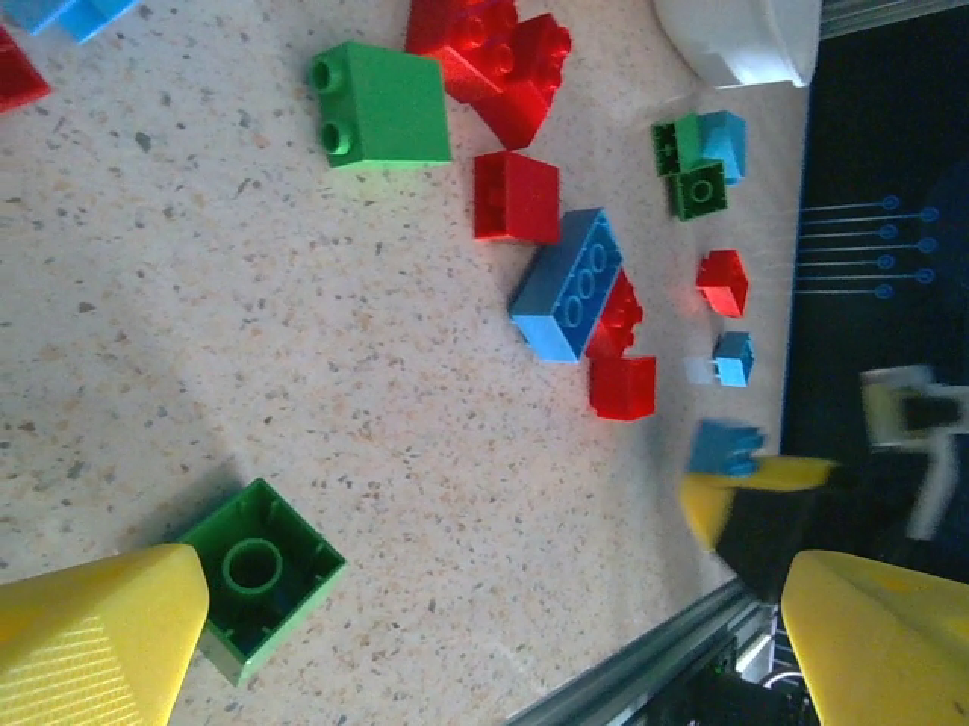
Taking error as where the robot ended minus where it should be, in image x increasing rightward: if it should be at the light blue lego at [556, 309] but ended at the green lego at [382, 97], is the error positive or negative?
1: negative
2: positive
1
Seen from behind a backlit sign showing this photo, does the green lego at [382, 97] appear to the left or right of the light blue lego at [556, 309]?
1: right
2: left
1
